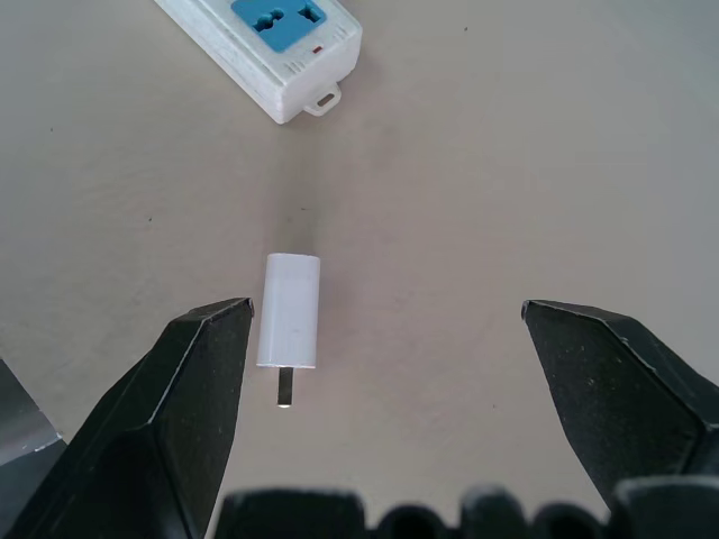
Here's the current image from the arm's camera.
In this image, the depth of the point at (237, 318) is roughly 95 mm.
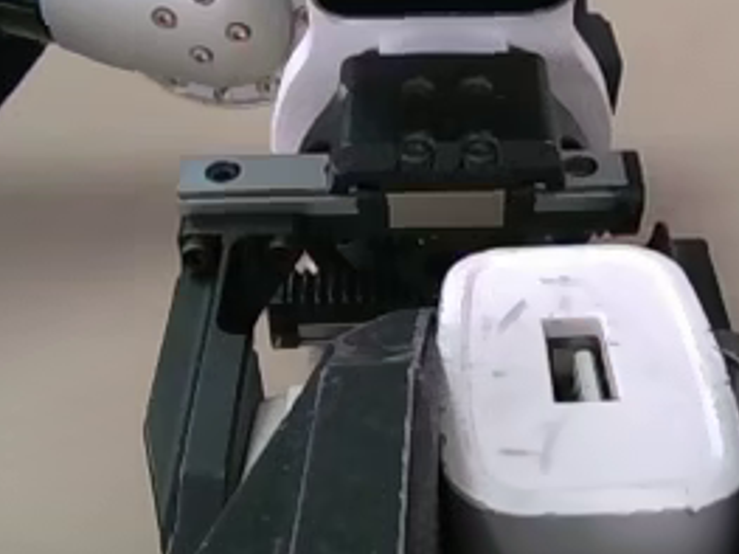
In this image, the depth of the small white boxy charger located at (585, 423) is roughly 80 mm.
